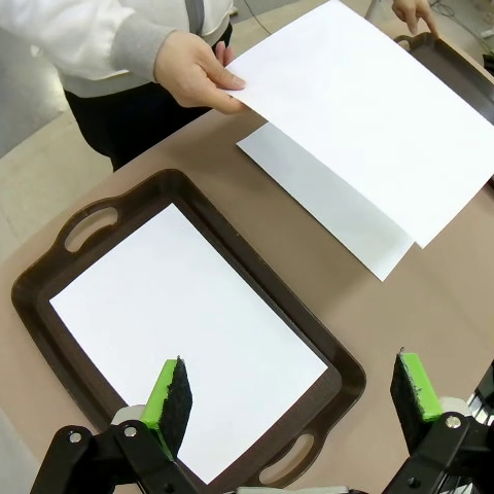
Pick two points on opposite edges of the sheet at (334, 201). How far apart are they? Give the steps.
Physical span ≈ 29.4 cm
Endpoints: (258, 129), (398, 261)
Apparent span = sqrt((398 - 258)^2 + (261 - 129)^2) = 192 px
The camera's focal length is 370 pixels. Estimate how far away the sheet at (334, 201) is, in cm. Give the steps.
Depth = focal length * physical span / apparent span = 370 * 29.4 / 192 = 56.7 cm
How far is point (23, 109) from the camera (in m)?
1.476
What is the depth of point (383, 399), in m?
0.453
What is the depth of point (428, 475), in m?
0.076
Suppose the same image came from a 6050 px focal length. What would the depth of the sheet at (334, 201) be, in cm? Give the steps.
Depth = focal length * physical span / apparent span = 6050 * 29.4 / 192 = 926.4 cm
